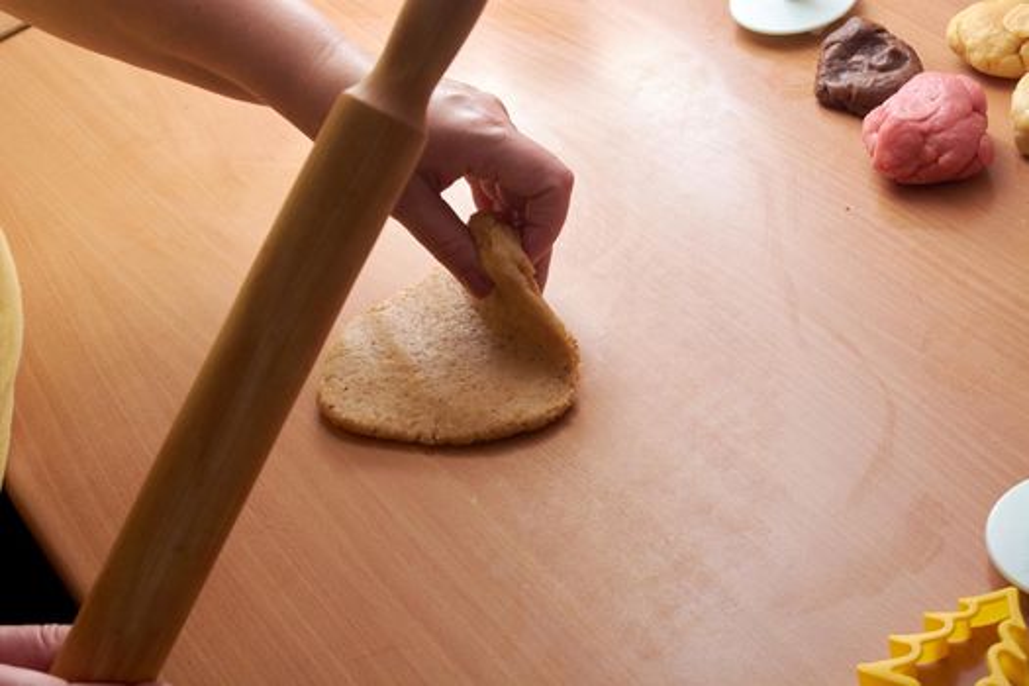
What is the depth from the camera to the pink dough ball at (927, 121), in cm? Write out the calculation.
Edge pixels: (862, 128), (988, 128)
True size parallel to the image plane ≈ 9.6 cm
Apparent size = 988 - 862 = 126 px
Focal length ≈ 1280 px
Distance from the camera = focal length * true size / apparent size = 1280 * 9.6 / 126 = 97.5 cm
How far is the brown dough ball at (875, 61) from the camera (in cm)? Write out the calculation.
Edge pixels: (817, 102), (898, 36)
True size parallel to the image plane ≈ 8.6 cm
Apparent size = sqrt((898 - 817)^2 + (102 - 36)^2) = 104 px
Distance from the camera = focal length * true size / apparent size = 1280 * 8.6 / 104 = 105.8 cm
